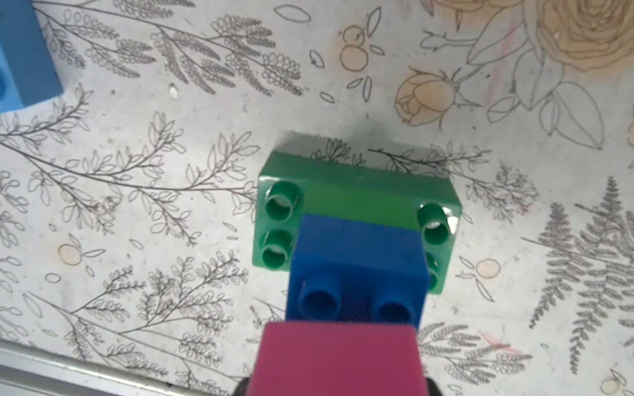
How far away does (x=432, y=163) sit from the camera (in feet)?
0.481

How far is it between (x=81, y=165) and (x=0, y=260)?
2.21 inches

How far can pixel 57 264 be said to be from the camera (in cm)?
17.8

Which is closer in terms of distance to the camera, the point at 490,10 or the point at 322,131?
the point at 490,10

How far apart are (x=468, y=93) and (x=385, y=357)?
0.088 meters

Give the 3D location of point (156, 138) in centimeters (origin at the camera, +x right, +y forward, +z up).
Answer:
(-5.6, 15.3, 2.0)

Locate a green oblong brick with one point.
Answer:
[360,187]

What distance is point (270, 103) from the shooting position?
0.144 meters

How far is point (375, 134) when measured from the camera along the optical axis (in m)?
0.144

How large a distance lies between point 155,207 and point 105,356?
73 mm

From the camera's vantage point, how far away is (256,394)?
0.076 meters

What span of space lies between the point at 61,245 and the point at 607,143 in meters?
0.201

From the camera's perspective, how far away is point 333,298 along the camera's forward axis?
102mm

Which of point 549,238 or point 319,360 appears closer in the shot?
point 319,360

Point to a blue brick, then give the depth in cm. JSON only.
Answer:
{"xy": [360, 263], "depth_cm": 10.0}

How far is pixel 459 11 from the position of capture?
12.6 cm

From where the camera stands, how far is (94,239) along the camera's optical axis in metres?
0.172

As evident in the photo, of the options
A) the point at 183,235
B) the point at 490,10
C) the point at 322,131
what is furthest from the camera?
the point at 183,235

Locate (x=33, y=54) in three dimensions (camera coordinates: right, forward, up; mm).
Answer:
(-89, 137, 43)
